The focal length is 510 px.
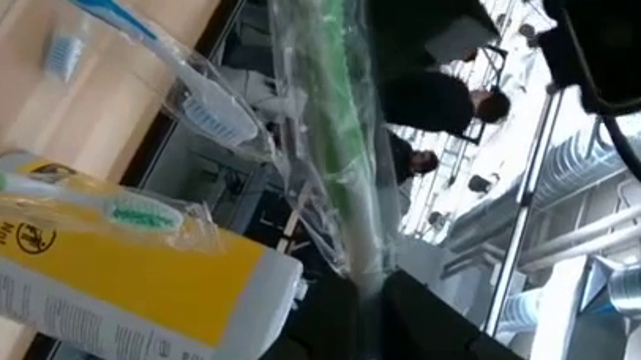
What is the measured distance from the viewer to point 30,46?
329 millimetres

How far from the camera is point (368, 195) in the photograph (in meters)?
0.088

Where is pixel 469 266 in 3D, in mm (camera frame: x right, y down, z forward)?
(1305, 753, 4446)

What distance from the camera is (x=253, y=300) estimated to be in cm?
30.4

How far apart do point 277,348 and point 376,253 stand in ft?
0.097

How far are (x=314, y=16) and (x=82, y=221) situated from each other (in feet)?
0.914

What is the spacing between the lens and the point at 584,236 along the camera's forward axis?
12.181 feet

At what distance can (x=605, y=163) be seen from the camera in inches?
153.06

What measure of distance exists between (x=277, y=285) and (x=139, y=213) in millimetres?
131

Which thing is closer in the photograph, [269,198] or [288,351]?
[288,351]

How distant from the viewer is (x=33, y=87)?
1.141 ft

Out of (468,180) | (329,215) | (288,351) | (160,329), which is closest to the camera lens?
(288,351)

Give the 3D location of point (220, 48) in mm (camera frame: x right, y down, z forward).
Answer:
(-118, -155, 612)

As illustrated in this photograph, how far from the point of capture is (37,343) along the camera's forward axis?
0.481 m

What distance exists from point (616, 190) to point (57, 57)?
13.376 feet

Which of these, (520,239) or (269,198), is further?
(520,239)

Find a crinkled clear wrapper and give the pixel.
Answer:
(332,95)

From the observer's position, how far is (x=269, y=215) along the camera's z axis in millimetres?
3381
